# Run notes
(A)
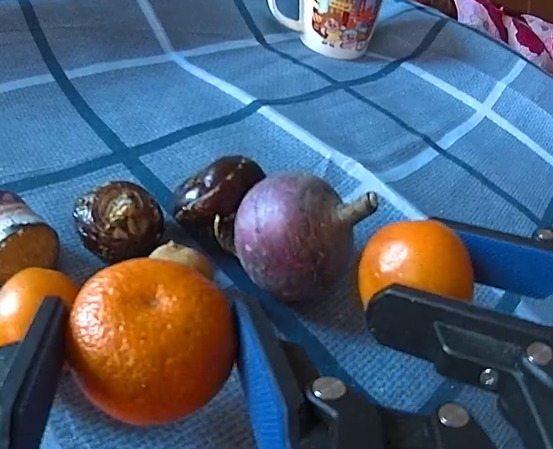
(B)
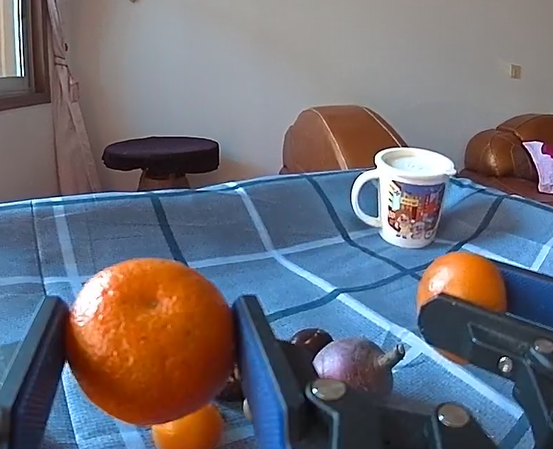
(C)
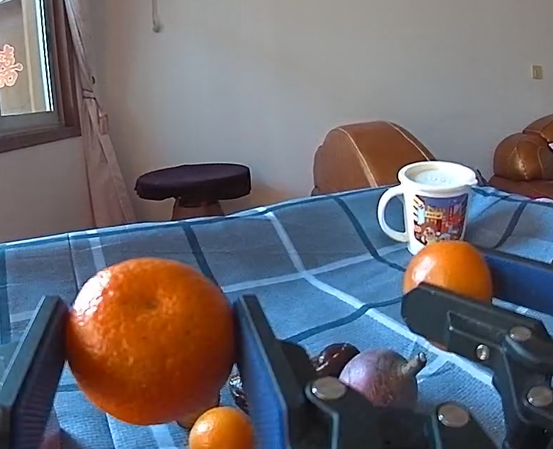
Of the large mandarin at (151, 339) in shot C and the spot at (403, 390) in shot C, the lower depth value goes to the large mandarin at (151, 339) in shot C.
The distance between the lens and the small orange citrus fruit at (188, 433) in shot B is 191 millimetres.
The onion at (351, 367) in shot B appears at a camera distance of 222 millimetres.
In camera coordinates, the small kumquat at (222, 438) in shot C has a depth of 205 millimetres.
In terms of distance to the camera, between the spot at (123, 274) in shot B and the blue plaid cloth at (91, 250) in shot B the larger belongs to the blue plaid cloth at (91, 250) in shot B.
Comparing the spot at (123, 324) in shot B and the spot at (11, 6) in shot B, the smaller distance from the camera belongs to the spot at (123, 324) in shot B.
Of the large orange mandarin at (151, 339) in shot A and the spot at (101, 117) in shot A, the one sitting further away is the spot at (101, 117) in shot A.
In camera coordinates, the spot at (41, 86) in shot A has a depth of 261 millimetres.
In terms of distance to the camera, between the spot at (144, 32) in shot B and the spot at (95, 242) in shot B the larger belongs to the spot at (144, 32) in shot B.
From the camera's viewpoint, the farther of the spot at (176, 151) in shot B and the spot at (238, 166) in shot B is the spot at (238, 166) in shot B.
